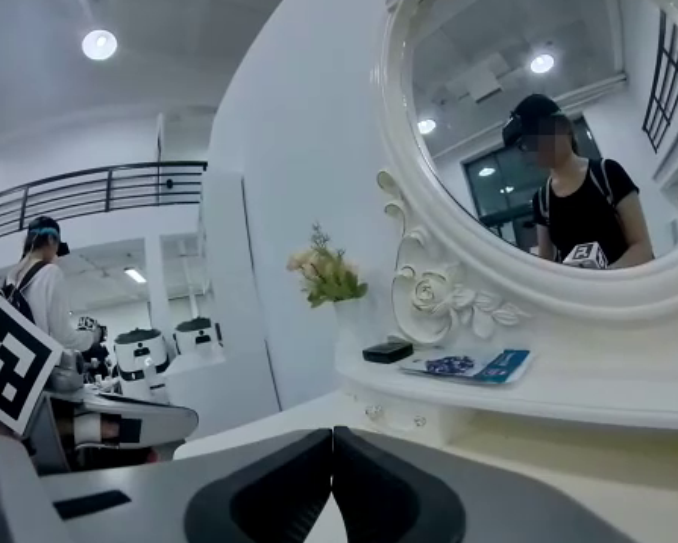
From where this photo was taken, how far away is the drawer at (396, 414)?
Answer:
247mm
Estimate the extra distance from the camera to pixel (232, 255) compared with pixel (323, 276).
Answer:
820mm
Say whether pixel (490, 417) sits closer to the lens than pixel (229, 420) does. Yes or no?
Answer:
yes
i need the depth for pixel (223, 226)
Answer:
1263mm
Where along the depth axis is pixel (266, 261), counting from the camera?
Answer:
1102mm
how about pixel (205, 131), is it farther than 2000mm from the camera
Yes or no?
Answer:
yes
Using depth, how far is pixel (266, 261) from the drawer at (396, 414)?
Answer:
984mm
